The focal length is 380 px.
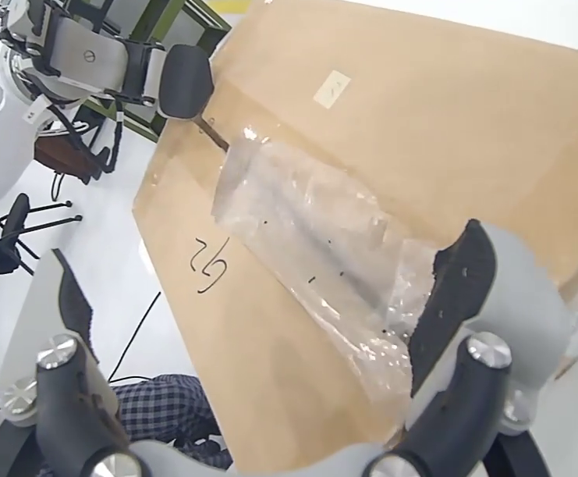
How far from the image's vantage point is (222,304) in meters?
0.233

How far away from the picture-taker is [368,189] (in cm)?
17.4

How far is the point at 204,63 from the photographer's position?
28.5 centimetres

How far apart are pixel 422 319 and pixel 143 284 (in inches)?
80.33

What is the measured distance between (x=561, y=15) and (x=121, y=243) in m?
2.346

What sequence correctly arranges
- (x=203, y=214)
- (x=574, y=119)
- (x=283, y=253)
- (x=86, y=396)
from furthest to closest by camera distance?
(x=203, y=214) → (x=283, y=253) → (x=574, y=119) → (x=86, y=396)

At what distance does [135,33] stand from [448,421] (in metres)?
1.954

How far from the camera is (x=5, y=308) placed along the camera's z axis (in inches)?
122.35

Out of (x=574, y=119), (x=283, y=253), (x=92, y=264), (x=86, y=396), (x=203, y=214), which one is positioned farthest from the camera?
(x=92, y=264)

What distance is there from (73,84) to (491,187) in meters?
0.289

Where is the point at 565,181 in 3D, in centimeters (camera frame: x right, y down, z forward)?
(9.2, -1.9, 12.5)

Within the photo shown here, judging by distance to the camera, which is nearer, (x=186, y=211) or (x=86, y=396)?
(x=86, y=396)

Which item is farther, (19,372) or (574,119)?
(574,119)

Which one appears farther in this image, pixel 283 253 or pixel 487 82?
pixel 283 253

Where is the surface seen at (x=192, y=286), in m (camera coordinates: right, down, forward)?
(-0.070, 0.034, 0.260)

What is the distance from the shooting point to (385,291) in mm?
152

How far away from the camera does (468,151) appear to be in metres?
0.150

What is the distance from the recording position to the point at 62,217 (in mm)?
2991

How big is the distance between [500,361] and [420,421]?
20 mm

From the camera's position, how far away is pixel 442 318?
0.286 feet

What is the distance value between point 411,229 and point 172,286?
0.188 meters

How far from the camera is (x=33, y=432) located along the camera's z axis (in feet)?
0.234

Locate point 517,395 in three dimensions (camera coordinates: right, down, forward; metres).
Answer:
(0.047, 0.033, 0.077)
